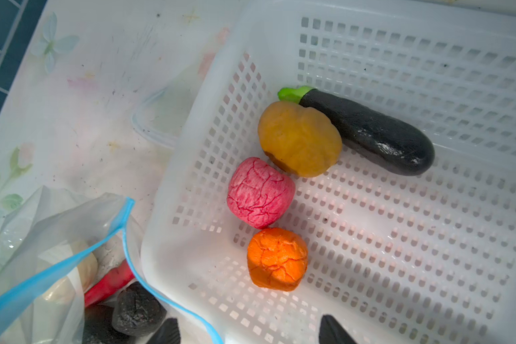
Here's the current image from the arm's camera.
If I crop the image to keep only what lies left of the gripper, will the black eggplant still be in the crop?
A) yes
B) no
B) no
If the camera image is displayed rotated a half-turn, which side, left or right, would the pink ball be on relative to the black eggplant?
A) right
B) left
A) right
